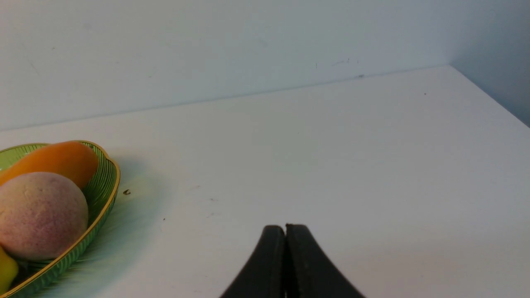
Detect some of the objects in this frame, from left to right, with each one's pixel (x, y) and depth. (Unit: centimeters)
1. yellow fruit: [8, 267]; 29.8 cm
2. reddish round fruit: [42, 215]; 30.9 cm
3. green basket: [100, 193]; 39.2 cm

